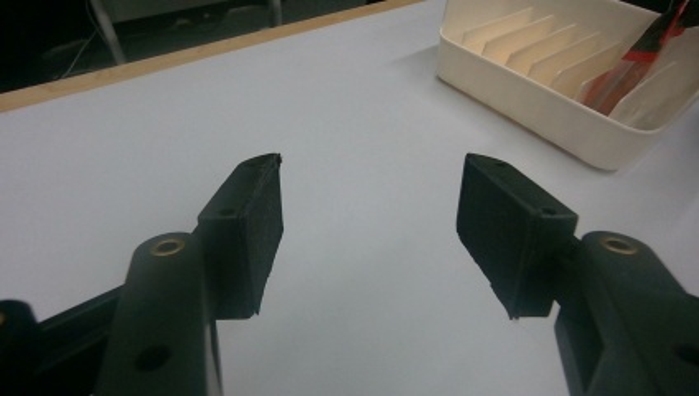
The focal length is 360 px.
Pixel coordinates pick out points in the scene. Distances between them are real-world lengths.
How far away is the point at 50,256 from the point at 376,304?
0.207 metres

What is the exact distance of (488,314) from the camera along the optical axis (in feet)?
0.721

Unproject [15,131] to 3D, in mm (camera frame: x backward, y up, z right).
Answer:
(-302, 57, -284)

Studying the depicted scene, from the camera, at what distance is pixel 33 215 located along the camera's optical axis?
24.4 centimetres

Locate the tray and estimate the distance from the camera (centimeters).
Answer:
[526, 91], 32.6 centimeters

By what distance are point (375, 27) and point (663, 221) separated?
41.0cm

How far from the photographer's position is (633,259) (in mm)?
68

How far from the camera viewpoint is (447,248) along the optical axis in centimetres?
25.2

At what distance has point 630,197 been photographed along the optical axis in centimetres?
29.9

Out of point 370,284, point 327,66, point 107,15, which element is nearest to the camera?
point 370,284

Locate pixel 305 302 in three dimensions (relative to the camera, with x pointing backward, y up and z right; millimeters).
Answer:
(-216, -63, -26)

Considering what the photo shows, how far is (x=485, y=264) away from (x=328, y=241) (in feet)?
0.528

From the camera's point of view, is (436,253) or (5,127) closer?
(436,253)

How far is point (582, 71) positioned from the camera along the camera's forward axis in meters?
0.344

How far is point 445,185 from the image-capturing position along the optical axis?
0.295 meters

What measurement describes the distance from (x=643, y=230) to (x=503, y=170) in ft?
0.860

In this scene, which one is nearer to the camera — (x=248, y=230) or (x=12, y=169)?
(x=248, y=230)

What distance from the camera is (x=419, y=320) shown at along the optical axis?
8.40 inches
